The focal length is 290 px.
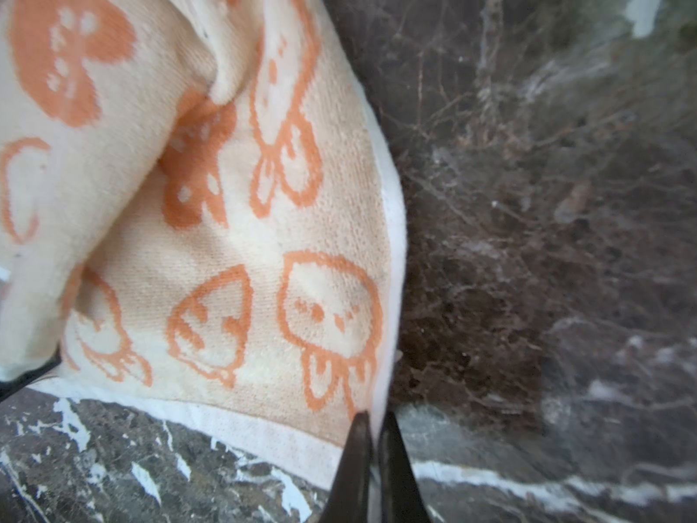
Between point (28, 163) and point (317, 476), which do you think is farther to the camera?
point (317, 476)

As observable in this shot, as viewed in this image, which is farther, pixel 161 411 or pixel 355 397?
pixel 161 411

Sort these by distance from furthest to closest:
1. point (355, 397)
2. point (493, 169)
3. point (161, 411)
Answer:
point (161, 411), point (355, 397), point (493, 169)

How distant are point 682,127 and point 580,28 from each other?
0.121 feet

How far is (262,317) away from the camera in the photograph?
126mm

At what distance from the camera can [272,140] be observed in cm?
10.6

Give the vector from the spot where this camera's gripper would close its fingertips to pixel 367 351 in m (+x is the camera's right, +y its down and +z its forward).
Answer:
(0.001, -0.019, 0.015)

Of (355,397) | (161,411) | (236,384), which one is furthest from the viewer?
(161,411)

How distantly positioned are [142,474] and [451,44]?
26.0 centimetres

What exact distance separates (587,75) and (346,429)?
0.14 metres

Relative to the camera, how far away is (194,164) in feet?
0.39

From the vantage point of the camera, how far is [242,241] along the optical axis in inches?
4.74

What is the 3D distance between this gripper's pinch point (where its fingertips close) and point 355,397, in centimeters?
2.1

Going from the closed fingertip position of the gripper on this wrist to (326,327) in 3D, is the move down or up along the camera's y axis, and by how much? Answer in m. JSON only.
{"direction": "up", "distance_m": 0.026}

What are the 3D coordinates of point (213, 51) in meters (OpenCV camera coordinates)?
(-0.044, -0.064, 0.099)

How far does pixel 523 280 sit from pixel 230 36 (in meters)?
0.12

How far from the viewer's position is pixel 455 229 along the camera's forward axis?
96mm

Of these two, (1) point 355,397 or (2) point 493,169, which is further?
(1) point 355,397

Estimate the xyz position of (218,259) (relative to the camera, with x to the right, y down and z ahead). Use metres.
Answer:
(-0.053, -0.001, 0.126)

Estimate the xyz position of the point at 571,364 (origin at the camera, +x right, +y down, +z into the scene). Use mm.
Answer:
(71, 31, 88)

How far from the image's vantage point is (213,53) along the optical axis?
100 millimetres

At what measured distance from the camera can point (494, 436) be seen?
0.10 metres

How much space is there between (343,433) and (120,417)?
150 millimetres

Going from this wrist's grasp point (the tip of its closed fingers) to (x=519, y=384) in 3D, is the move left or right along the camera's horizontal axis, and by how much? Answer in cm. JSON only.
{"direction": "right", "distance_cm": 5.1}

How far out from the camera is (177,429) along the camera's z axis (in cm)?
16.8

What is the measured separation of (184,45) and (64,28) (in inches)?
1.33

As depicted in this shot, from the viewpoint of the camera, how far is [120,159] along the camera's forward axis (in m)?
0.10
